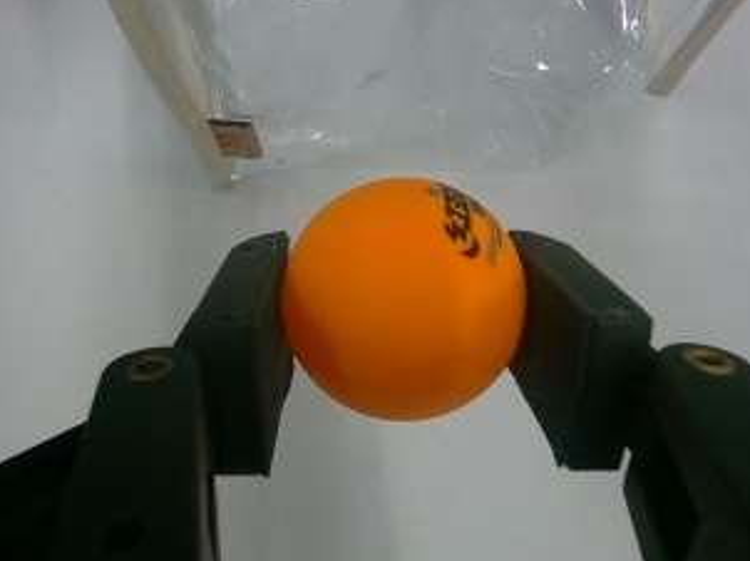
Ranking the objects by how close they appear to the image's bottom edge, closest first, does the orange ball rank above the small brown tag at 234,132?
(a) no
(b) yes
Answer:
b
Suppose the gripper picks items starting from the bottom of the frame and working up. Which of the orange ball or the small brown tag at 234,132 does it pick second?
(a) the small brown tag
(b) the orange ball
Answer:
a
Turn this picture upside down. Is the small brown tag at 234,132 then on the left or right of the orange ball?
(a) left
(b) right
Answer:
b
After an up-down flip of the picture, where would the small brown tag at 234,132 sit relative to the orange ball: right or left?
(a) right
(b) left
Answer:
b
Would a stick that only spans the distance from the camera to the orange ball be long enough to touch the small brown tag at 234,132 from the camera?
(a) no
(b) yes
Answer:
a
